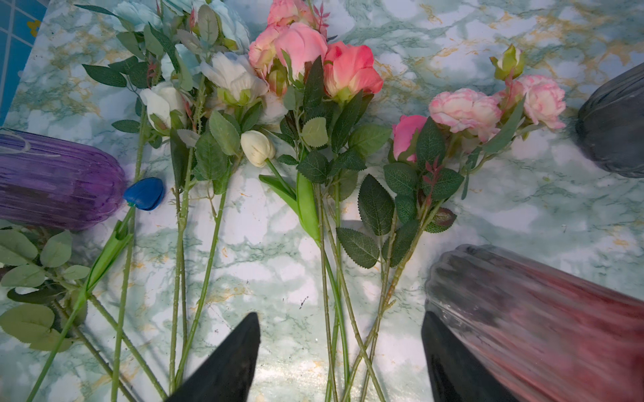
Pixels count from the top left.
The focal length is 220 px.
1. Suppose the vase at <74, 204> was accidentally set down in the small flower at <258, 147>'s spot. To return it, should it go right or left in this view?
(A) right
(B) left
B
2. Exchanging the small flower at <258, 147> with the vase, does the small flower at <258, 147> travel toward the image's right or left side?
(A) left
(B) right
A
